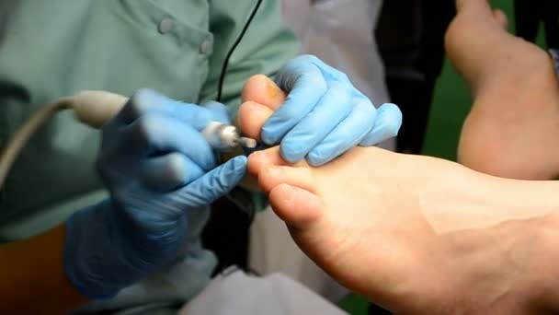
Q: Along the viewing direction, how far away is the spot at x=119, y=38?
A: I'd estimate 36 inches.
Q: How far from the camera would you say the blue latex glove @ x=145, y=193 is?
A: About 31 inches.
Q: Estimate how far from the lens the spot at x=331, y=87 is.
A: Around 31 inches.
Q: The spot at x=302, y=111: more than 73 inches from the lens or not?
A: no
Q: Need depth of the spot at x=333, y=242 from the camera.
A: Somewhere near 29 inches.
